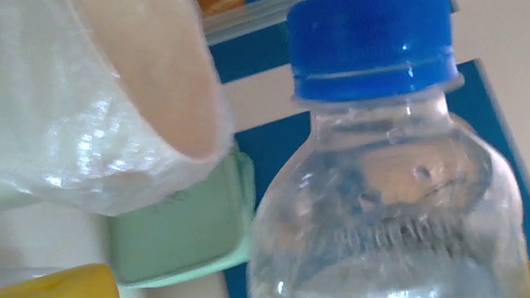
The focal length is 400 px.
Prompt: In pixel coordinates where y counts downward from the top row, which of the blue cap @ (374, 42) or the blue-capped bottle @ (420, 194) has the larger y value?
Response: the blue-capped bottle

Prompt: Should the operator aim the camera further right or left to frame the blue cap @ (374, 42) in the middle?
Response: right

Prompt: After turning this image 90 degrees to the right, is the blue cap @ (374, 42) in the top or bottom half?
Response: bottom

